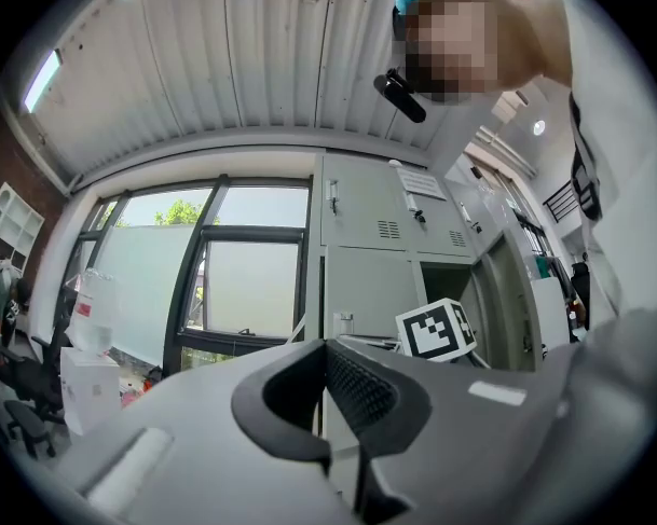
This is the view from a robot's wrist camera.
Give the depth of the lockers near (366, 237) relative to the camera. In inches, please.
Close to 17.8 in.

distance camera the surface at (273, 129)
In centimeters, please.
About 123.7 cm from the camera.

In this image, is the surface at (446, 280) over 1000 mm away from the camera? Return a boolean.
False

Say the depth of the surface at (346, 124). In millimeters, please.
Roughly 1320 mm.

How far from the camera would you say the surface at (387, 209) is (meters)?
Around 0.508 m.

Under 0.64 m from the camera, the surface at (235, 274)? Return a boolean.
False

